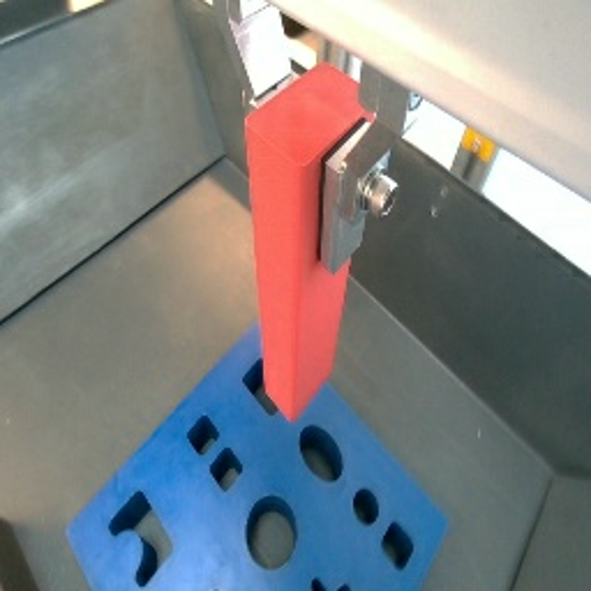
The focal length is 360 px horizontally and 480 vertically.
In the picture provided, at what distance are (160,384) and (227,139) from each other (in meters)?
0.307

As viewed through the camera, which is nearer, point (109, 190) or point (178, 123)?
point (109, 190)

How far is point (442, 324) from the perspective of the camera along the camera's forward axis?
0.421 meters

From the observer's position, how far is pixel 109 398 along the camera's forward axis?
1.305 ft

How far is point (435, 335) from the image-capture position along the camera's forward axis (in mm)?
432

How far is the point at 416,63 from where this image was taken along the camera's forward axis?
73mm

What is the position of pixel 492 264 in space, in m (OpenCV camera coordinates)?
(0.204, -0.023, 0.357)

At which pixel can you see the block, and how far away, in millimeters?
[208,497], 311 millimeters

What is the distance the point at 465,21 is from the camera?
64mm

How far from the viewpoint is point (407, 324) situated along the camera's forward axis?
0.455 meters

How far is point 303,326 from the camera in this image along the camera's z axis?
0.539 feet

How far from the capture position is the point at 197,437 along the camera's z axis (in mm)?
355

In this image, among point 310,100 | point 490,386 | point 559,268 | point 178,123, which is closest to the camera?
point 310,100

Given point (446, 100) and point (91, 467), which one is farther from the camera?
point (91, 467)

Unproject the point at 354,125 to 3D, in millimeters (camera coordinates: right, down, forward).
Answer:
(21, -42, 117)

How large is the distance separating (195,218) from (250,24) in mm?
426

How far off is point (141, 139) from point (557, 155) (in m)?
0.533

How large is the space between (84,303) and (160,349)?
115mm

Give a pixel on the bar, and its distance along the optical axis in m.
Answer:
(301, 278), 0.142 m
